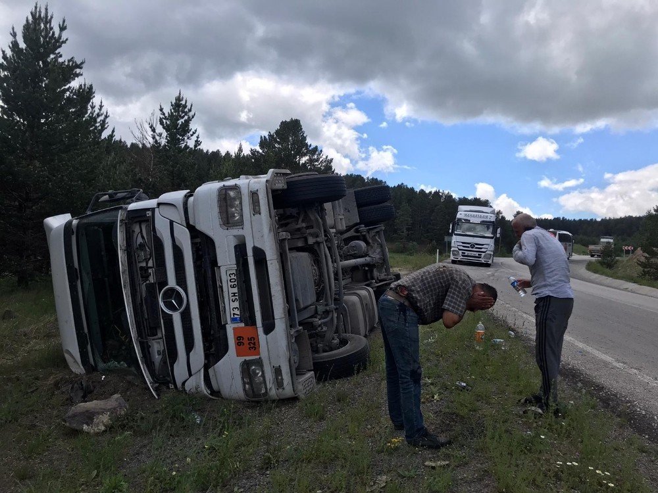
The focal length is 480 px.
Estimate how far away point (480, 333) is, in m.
6.055
